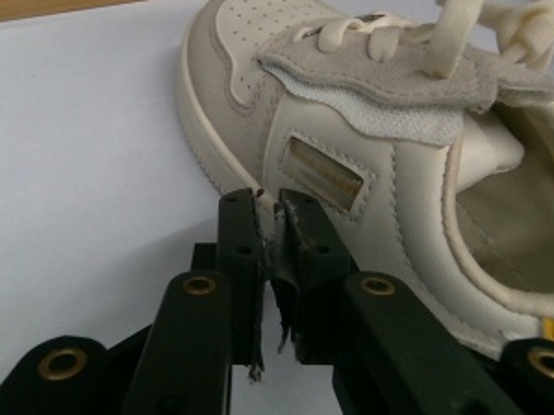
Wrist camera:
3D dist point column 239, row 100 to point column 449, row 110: 6 cm
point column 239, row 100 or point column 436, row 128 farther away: point column 239, row 100
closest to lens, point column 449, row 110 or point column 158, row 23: point column 449, row 110
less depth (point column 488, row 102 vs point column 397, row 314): point column 397, row 314
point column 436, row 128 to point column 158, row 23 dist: 14 cm
